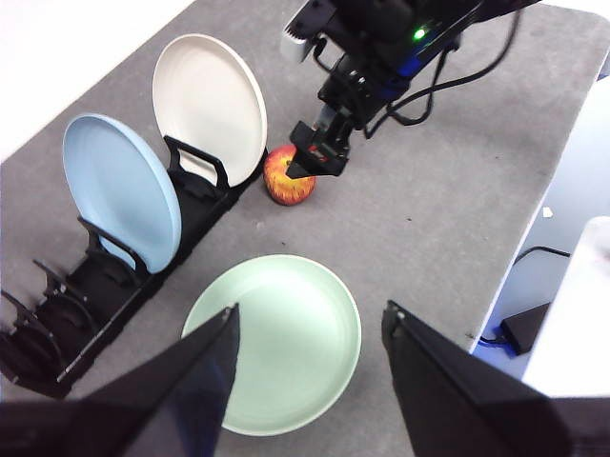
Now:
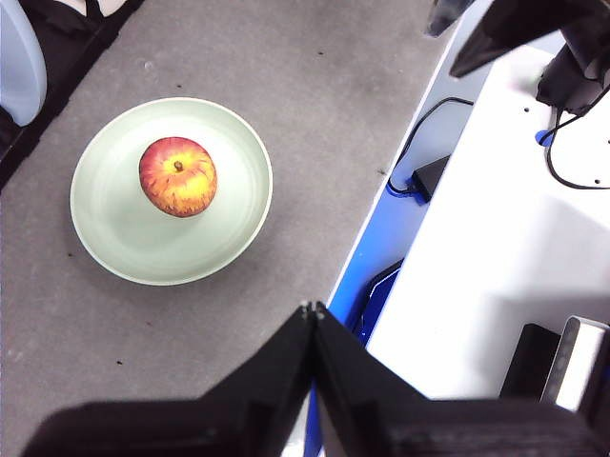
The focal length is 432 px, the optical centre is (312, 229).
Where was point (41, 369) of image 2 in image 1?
out of view
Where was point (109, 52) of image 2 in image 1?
[229, 214]
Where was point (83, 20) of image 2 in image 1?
[213, 189]
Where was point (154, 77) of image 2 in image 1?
[264, 235]
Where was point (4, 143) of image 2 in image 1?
[135, 285]
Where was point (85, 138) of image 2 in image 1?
[200, 285]
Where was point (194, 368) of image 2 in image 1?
out of view
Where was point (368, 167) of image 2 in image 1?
[456, 329]
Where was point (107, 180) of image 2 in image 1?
hidden
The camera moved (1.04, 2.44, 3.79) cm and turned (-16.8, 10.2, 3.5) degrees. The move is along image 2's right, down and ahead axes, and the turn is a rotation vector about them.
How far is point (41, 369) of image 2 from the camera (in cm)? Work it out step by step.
In image 1: out of view, so can't triangulate
Depth ≈ 41.0 cm
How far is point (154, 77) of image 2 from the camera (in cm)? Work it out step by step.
In image 1: (264, 235)
Lens distortion: small
Corrected for the turn = (264, 235) rotated by (16.8, -10.2, -3.5) degrees = (176, 108)
Shift in y = 108 - 77 = 31 px
Pixels from centre = 108 - 229 = -121 px
Depth = (focal length · move down - pixels from centre · move ahead) / shift = (432 · 2.44 - (-121) · 3.79) / 31 = (1054.08 - (-458.59)) / 31 = 1512.67 / 31 = 48.8 cm
